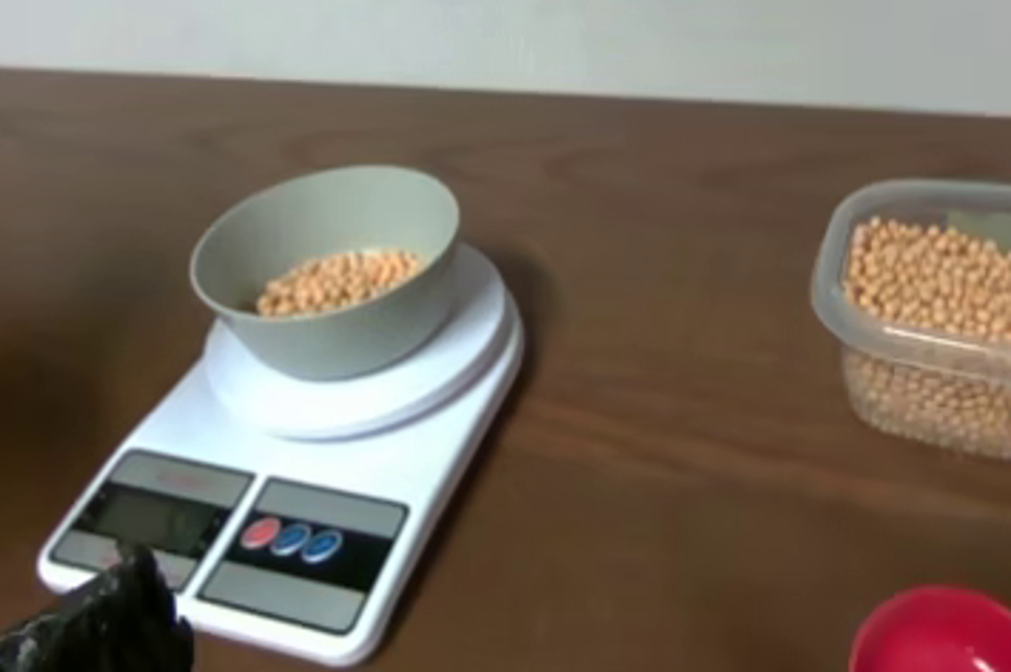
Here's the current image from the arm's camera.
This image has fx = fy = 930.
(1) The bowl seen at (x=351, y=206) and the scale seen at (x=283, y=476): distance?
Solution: ~0.140 m.
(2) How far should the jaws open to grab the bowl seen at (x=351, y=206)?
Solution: ~0.115 m.
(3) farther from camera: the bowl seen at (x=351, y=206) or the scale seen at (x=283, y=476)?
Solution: The bowl.
